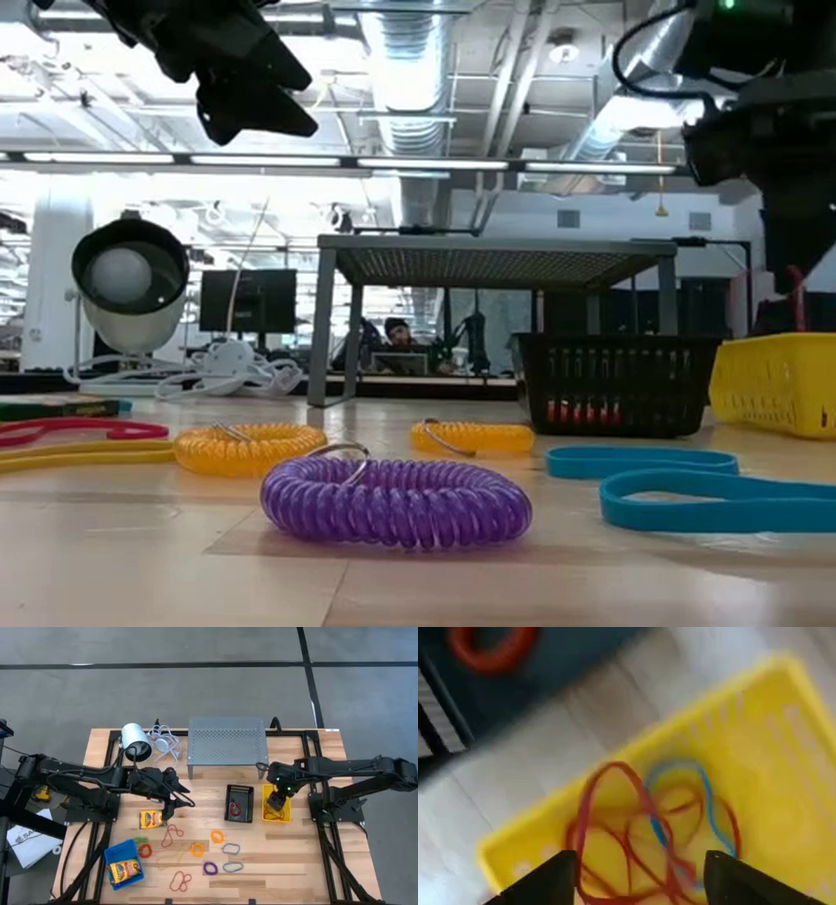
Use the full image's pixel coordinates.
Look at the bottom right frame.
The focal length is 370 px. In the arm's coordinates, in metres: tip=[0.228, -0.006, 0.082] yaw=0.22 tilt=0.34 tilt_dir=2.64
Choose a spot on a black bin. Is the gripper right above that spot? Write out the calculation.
Black bin: at (446, 663)
Going straight down, the gripper lands at: (670, 813)
Gap right in the image: about -0.134 m
Gap up in the image: about 0.085 m
Image right, in the arm's axes = (cos(yaw), sin(yaw)) = (cos(0.22), sin(0.22)) = (0.976, 0.218)
Image up, in the arm's axes = (-sin(yaw), cos(yaw)) = (-0.218, 0.976)
Move = gap right * image right + gap up * image up = -0.134 * (0.976, 0.218) + 0.085 * (-0.218, 0.976) = (-0.149, 0.054) m
Goal = tip + move = (0.228, -0.006) + (-0.149, 0.054) = (0.079, 0.048) m
Distance to move = sqrt((-0.149)^2 + 0.054^2) = 0.158 m
Lined up (within 0.02 m)? 0.158 >= 0.02, so no
